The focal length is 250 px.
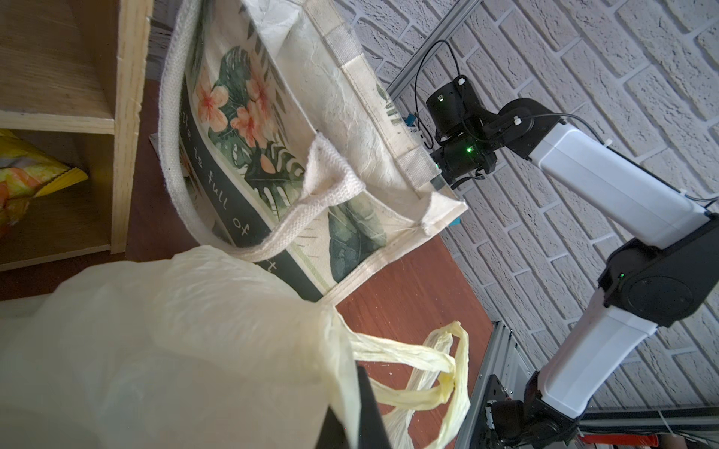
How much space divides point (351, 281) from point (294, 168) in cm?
9.2

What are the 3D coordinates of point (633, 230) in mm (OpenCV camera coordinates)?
(352, -4, 316)

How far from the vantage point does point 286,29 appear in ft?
0.918

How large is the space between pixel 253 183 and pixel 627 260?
463 mm

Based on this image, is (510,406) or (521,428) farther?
(510,406)

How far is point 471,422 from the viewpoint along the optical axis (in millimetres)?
476

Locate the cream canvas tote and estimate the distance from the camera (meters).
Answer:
(350,116), 0.281 meters

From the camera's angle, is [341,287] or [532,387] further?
[532,387]

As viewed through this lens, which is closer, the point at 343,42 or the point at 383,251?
the point at 383,251

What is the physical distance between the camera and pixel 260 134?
0.634ft

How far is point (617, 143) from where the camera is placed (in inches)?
21.15

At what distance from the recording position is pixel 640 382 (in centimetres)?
60.8

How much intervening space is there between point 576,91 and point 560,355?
529 millimetres

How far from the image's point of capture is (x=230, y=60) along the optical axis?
0.601 ft

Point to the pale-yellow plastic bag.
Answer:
[175, 350]

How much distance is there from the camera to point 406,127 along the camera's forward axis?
28.0cm

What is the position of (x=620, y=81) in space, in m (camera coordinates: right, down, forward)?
(0.546, -0.294, 0.516)

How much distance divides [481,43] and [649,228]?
1.849 feet

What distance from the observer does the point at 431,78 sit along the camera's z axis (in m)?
0.735
